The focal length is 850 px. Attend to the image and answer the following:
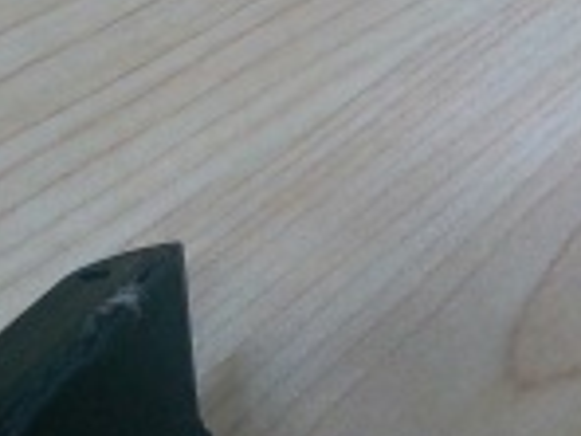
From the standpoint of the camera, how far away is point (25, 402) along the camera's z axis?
2.54 inches

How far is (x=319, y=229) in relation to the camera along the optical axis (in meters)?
0.114

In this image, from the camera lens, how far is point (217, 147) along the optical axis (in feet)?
0.405

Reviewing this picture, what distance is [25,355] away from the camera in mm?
70

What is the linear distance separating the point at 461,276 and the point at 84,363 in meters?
0.053

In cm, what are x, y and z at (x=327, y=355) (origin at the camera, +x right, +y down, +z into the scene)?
(0.5, 1.7, 10.5)

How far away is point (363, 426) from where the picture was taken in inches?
3.93

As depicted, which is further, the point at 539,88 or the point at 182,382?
the point at 539,88

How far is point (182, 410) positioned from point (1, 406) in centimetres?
2.6

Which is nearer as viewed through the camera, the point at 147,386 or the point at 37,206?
the point at 147,386

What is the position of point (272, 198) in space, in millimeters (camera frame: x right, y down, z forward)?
(-2, -3, 118)

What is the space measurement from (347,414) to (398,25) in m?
0.061

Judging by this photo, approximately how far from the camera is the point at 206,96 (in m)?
0.128

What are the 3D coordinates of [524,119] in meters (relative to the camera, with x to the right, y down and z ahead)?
(0.033, -0.014, 0.118)

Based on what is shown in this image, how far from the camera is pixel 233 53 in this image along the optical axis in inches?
5.19

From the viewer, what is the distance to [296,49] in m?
0.130

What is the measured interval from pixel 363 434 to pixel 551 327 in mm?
27

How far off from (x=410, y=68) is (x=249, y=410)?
0.055 metres

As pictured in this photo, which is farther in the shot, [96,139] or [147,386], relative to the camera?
[96,139]

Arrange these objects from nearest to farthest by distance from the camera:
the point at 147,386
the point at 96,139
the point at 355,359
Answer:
the point at 147,386 → the point at 355,359 → the point at 96,139

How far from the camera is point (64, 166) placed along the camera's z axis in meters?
0.126

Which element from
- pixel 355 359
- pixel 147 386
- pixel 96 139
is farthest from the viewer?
pixel 96 139
